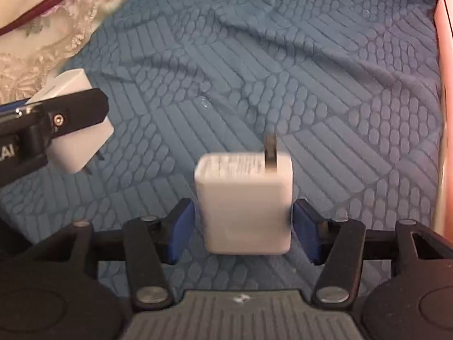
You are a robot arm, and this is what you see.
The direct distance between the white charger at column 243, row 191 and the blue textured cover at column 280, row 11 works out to 224mm.
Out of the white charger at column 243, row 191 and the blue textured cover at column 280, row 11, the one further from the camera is the blue textured cover.
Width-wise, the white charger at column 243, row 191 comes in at 40mm.
